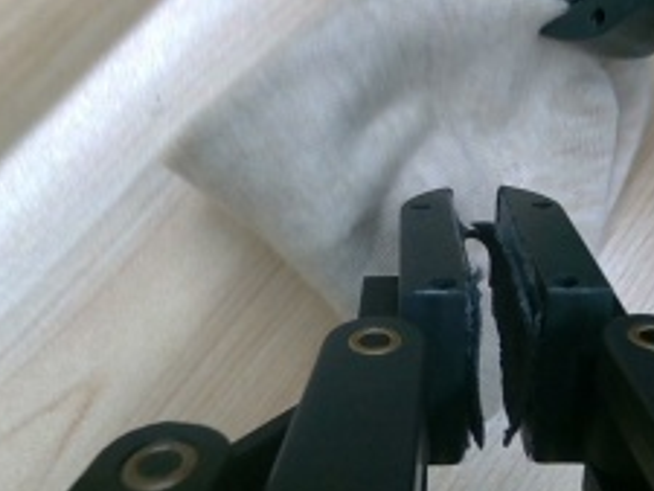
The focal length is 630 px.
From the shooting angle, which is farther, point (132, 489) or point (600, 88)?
point (600, 88)

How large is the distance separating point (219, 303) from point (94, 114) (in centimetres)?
4.8

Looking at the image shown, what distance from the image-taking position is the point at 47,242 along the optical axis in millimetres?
139

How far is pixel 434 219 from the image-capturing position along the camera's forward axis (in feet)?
0.285

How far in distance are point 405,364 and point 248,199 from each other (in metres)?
0.067

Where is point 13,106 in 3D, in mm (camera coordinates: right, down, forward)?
(-64, -29, 143)

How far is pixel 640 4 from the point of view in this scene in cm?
9.6

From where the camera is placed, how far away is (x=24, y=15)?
0.479ft

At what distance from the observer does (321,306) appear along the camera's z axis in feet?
0.462

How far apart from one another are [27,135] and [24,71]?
1.4cm

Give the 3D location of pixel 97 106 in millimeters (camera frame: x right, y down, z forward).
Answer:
(-48, -30, 144)

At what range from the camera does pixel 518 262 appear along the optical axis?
83 mm

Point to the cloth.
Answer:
(440,91)

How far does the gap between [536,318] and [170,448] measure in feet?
0.142

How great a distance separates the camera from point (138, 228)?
0.141 meters

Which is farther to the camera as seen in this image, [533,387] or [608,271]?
[608,271]

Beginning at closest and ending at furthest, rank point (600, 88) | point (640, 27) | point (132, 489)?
point (132, 489), point (640, 27), point (600, 88)

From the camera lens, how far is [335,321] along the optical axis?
14.1 centimetres
